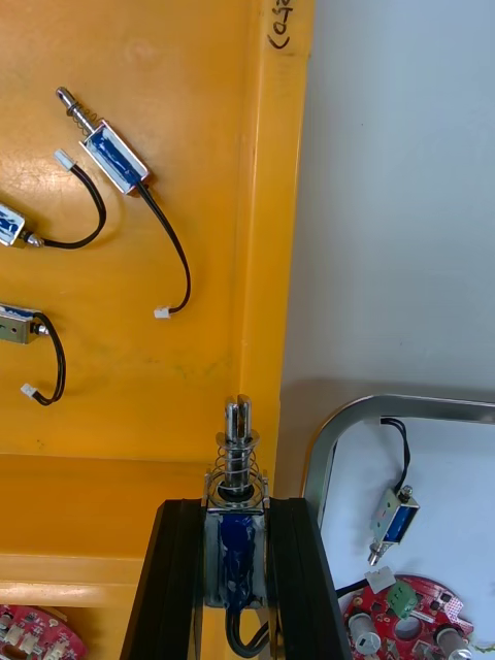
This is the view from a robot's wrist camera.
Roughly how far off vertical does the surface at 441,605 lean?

83 deg.

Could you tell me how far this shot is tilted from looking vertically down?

16 deg.

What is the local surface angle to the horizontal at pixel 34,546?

86 deg.

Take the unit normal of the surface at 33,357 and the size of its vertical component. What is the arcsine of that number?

88 deg.

